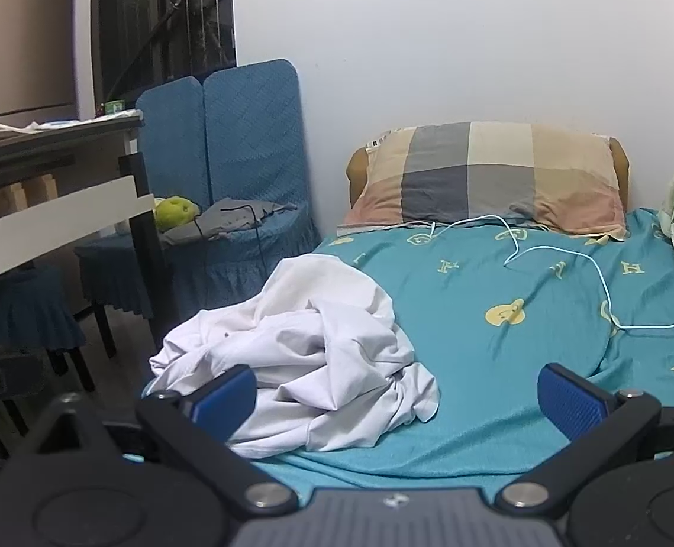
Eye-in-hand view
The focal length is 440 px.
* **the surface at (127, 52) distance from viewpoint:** 1.7 m.
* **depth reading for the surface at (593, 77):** 1.1 m.
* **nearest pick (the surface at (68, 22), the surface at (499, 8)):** The surface at (499, 8).
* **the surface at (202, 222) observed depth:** 1.3 m.
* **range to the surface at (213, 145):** 1.5 m.
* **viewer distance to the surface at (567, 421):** 0.1 m.
